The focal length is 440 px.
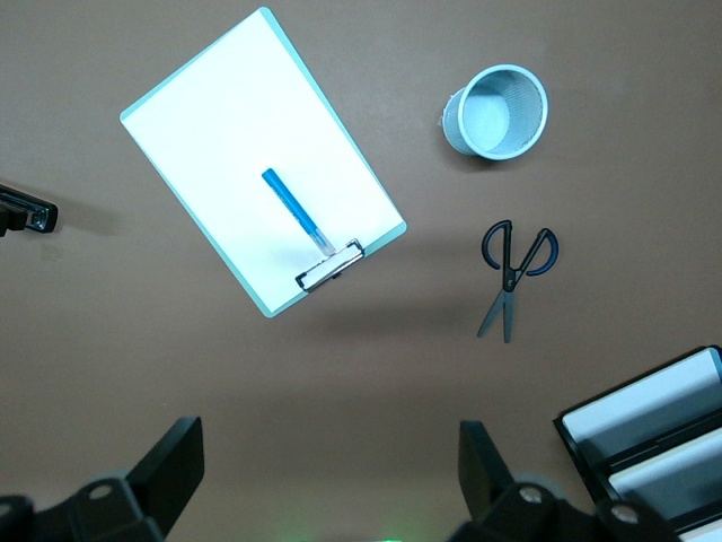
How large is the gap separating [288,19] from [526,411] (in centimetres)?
58.9

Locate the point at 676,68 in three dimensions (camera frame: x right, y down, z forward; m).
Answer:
(0.367, -0.240, 0.508)

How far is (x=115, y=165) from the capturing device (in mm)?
536

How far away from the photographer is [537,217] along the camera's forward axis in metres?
0.549

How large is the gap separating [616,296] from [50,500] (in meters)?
0.860

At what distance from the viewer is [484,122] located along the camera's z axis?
51.4 cm

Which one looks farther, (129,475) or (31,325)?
(31,325)

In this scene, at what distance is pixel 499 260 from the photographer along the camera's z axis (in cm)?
56.1

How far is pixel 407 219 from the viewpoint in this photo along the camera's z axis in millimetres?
551

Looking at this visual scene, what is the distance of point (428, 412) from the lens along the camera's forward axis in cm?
61.1

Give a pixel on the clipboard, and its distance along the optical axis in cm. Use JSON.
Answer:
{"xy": [226, 136], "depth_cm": 52.7}

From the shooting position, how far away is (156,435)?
24.44 inches

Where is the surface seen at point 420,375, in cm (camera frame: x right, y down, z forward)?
(7.7, 14.0, 59.8)

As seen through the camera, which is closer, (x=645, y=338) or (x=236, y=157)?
(x=236, y=157)

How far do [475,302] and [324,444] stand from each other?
0.294 m

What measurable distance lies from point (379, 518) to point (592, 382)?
0.368 meters

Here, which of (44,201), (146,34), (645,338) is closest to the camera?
(146,34)

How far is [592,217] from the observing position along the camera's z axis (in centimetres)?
54.8
